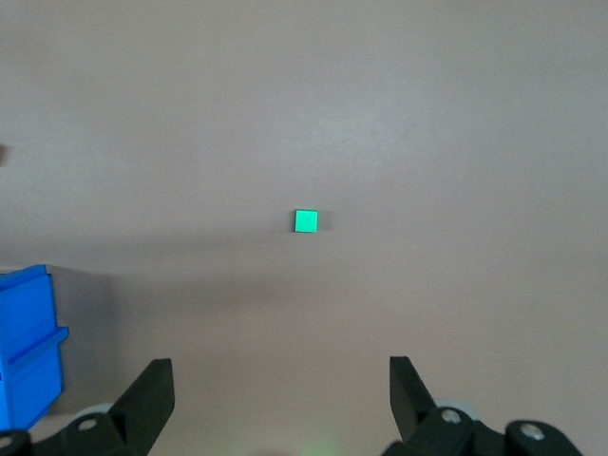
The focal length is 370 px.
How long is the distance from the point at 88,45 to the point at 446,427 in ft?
2.367

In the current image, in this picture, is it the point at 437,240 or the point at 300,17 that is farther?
the point at 437,240

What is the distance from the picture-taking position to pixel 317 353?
67.6 centimetres

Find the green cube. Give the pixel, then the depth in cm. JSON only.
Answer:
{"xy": [306, 221], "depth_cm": 60.7}

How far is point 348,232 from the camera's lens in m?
0.645

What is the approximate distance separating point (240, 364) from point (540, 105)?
2.281 ft

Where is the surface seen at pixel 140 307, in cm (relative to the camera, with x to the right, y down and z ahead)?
(-29.8, 14.0, 65.6)

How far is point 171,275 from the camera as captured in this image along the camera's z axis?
649 mm

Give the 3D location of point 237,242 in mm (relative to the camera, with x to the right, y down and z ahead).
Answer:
(-121, 23, 643)

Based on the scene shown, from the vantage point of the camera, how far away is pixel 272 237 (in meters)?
0.643

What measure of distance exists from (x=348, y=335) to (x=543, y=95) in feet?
1.761

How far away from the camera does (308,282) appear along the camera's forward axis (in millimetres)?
657

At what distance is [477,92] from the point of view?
2.017ft

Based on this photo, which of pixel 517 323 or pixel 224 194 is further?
pixel 517 323

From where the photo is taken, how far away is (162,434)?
692 mm

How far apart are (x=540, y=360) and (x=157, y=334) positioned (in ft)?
2.346

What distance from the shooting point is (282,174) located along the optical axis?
2.061 feet
